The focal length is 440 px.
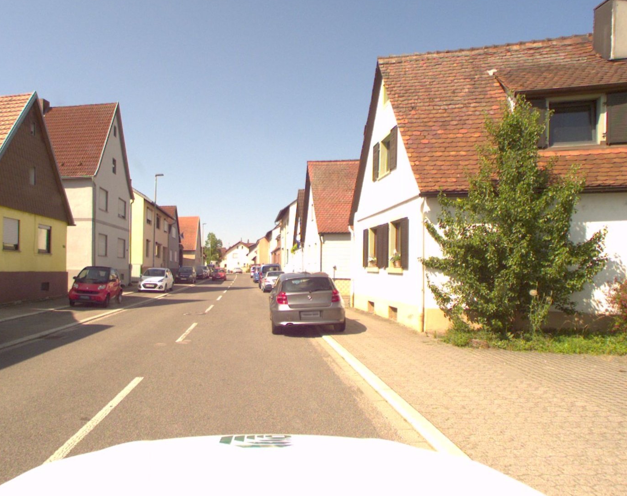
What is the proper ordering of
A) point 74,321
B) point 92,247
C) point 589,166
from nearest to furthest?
1. point 589,166
2. point 74,321
3. point 92,247

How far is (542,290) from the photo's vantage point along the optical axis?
397 inches

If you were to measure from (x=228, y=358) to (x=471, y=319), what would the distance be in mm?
5673

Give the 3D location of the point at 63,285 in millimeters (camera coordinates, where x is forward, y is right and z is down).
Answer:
(19547, -12026, 1754)

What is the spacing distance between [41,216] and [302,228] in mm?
16866

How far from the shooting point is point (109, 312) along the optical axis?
583 inches

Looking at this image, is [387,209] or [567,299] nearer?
[567,299]

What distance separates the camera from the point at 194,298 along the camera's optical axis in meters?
21.7

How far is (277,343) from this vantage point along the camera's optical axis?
904 centimetres

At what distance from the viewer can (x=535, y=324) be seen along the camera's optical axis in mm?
10087

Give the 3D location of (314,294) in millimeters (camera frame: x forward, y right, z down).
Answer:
(9874, -61, 1023)

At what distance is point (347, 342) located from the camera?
8.88 metres

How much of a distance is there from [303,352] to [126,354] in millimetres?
3211

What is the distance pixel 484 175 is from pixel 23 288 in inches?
649

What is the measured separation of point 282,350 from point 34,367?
13.8 ft

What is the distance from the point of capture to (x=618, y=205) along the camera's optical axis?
10.1 metres

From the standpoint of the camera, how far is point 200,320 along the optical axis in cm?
1257

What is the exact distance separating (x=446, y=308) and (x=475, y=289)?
4.15ft

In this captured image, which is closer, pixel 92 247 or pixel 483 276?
pixel 483 276

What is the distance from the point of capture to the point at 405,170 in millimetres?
12091

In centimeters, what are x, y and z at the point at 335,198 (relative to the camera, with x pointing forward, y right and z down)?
(2540, 99, -273)

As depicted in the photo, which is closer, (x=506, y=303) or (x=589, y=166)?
(x=506, y=303)

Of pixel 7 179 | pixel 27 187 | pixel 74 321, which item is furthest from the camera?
pixel 27 187
